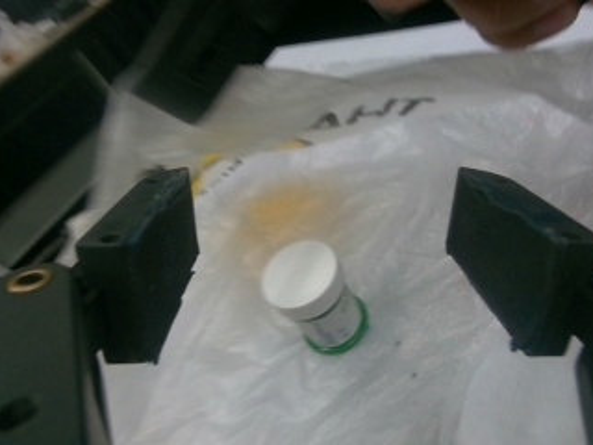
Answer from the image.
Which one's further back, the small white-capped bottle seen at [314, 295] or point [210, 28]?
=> the small white-capped bottle seen at [314, 295]
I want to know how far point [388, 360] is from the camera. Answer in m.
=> 0.207 m
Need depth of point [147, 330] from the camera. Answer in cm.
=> 7.8 cm
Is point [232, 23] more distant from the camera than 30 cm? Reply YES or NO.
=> NO
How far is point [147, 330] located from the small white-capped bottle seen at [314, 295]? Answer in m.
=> 0.115 m
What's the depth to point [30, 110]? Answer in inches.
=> 56.5 in
